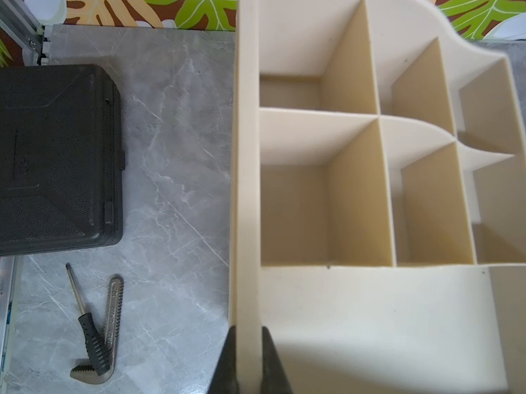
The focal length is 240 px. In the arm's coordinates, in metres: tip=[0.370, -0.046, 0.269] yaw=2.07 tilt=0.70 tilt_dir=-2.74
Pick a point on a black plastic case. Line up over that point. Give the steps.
Black plastic case: at (38, 200)
Spot straight below the gripper: (232, 287)
Offset right in the image ≈ -0.235 m
Offset up in the image ≈ 0.101 m
Image right, in the arm's axes = (cos(yaw), sin(yaw)) = (cos(2.07), sin(2.07)) = (-0.479, 0.878)
Image up, in the arm's axes = (-sin(yaw), cos(yaw)) = (-0.878, -0.479)
Move = offset right · image right + offset up · image up = -0.235 · (-0.479, 0.878) + 0.101 · (-0.878, -0.479) = (0.024, -0.255) m
Target = tip + move = (0.370, -0.046) + (0.024, -0.255) = (0.394, -0.301) m
Length of the move = √(0.024² + (-0.255)²) = 0.256 m
Lined up before the move (within 0.02 m)? 0.256 ≥ 0.02, so no
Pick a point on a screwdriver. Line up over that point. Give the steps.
Screwdriver: at (97, 349)
Spot straight below the gripper: (232, 287)
Offset right in the image ≈ -0.170 m
Offset up in the image ≈ -0.068 m
Image right, in the arm's axes = (cos(yaw), sin(yaw)) = (cos(2.07), sin(2.07)) = (-0.479, 0.878)
Image up, in the arm's axes = (-sin(yaw), cos(yaw)) = (-0.878, -0.479)
Move = offset right · image right + offset up · image up = -0.170 · (-0.479, 0.878) + (-0.068) · (-0.878, -0.479) = (0.141, -0.117) m
Target = tip + move = (0.370, -0.046) + (0.141, -0.117) = (0.511, -0.163) m
Length of the move = √(0.141² + (-0.117)²) = 0.183 m
Lined up before the move (within 0.02 m)? 0.183 ≥ 0.02, so no
